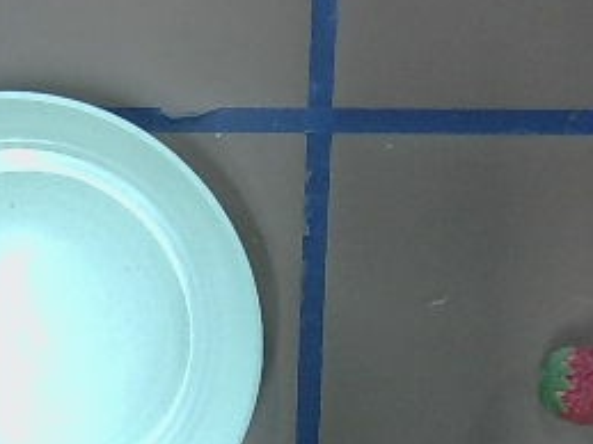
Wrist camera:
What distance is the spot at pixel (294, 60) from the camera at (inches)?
17.0

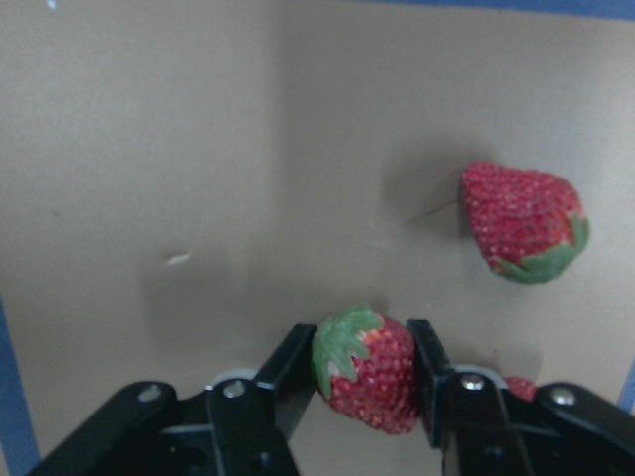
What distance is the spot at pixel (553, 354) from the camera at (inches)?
7.1

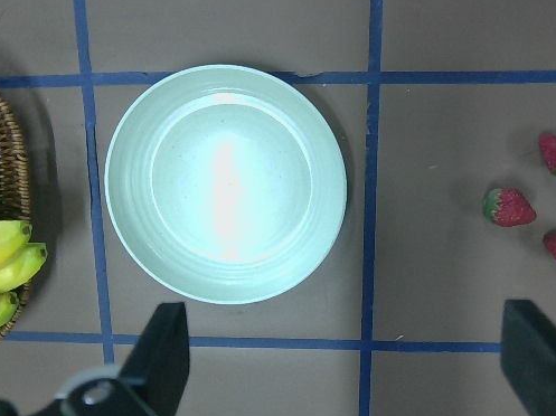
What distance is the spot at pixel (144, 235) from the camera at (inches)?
17.7

